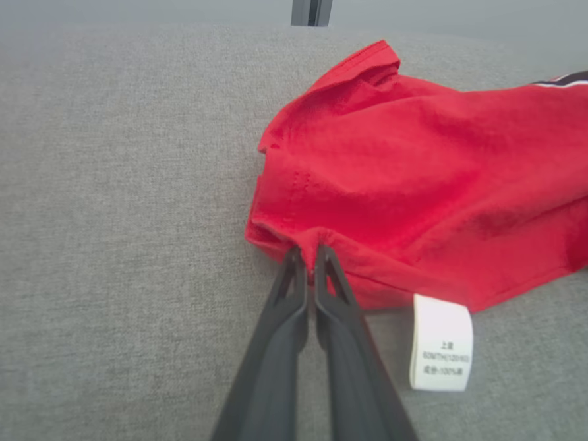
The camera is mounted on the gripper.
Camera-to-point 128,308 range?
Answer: 13.2 cm
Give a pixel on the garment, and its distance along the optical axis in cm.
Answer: 455,192, 14.8 cm
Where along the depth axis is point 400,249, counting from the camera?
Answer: 13.9 cm
